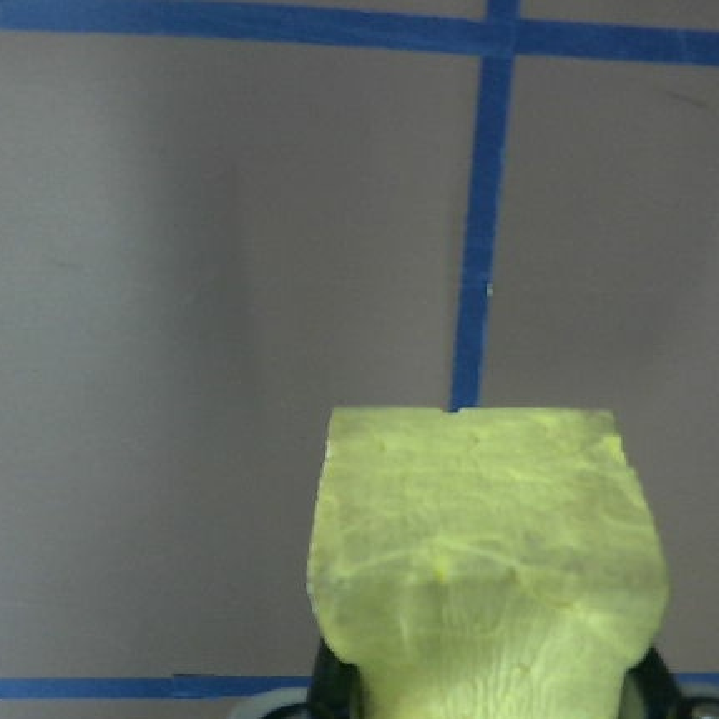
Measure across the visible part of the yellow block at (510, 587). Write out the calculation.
Actual size ≈ 5.9 cm
Opposite edges: (308, 587), (668, 587)
Size in the image = 668 - 308 = 360 px
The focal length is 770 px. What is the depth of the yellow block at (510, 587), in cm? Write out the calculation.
Distance = focal length × actual size / size in the image = 770 × 5.9 / 360 = 12.6 cm
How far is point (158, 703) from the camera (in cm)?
29.9
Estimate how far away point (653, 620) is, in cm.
12.5
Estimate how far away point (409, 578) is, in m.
0.124
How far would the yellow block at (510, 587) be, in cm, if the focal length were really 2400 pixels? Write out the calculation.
Distance = focal length × actual size / size in the image = 2400 × 5.9 / 360 = 39.3 cm
